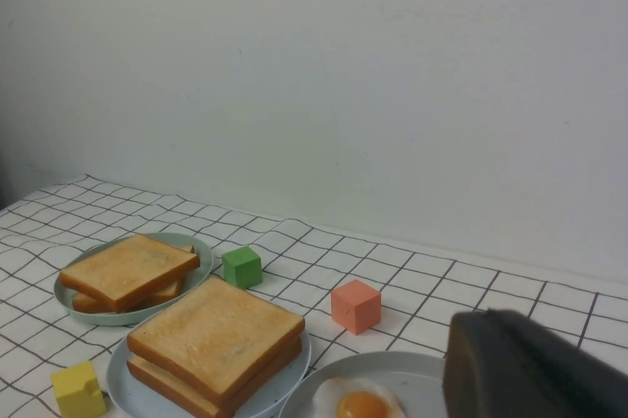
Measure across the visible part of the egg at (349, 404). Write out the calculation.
Physical size ~ 6.9 cm
Endpoints: (314, 404), (399, 404)
Apparent size = 399 - 314 = 85 px
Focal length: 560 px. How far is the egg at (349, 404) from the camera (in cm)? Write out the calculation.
Distance from the camera = focal length * physical size / apparent size = 560 * 6.9 / 85 = 45.5 cm
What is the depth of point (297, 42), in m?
0.689
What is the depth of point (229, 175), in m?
0.848
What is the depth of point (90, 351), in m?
0.576
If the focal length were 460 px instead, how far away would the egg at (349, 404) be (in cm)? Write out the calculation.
Distance from the camera = focal length * physical size / apparent size = 460 * 6.9 / 85 = 37.3 cm
